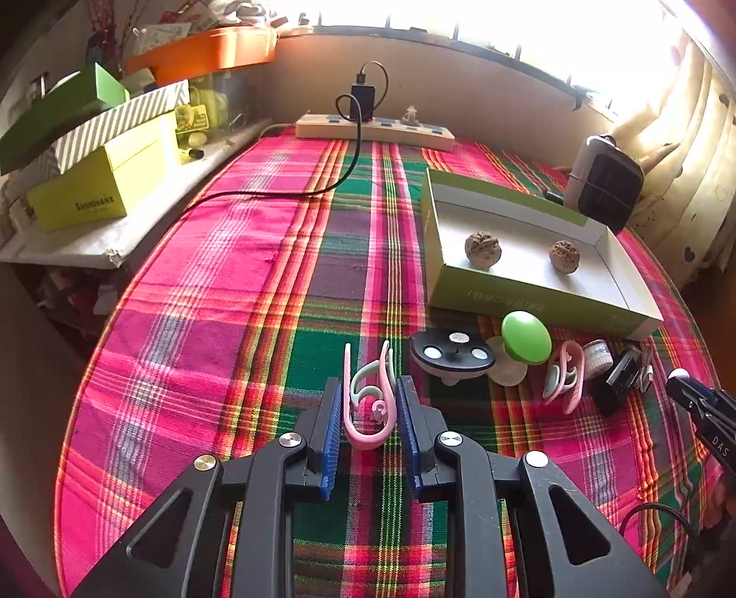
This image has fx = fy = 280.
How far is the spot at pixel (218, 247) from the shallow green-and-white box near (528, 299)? 228mm.
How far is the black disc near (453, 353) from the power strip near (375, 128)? 388mm.
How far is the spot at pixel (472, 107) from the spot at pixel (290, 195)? 474mm.
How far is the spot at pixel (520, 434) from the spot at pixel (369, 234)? 180mm.
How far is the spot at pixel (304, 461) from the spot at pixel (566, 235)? 342mm.
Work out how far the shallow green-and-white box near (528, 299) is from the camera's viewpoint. 160mm.
